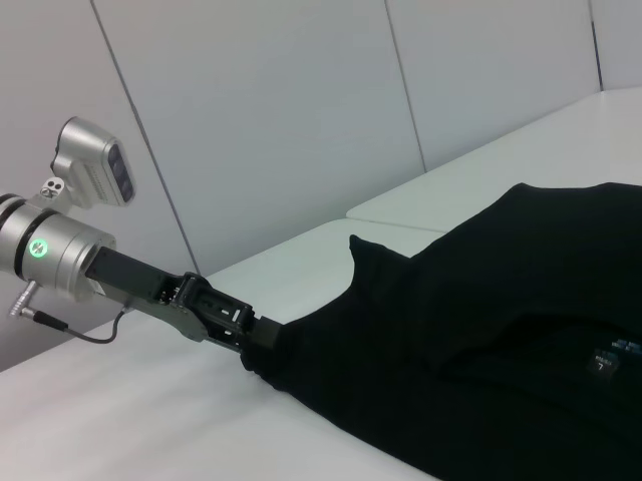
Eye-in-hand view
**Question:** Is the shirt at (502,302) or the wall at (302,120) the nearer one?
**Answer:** The shirt.

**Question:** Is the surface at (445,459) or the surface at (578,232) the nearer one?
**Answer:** The surface at (445,459).

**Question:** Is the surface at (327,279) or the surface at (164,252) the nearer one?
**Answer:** The surface at (327,279).

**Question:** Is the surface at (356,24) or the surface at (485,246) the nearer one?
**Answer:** The surface at (485,246).

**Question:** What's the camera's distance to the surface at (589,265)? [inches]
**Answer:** 19.6 in.

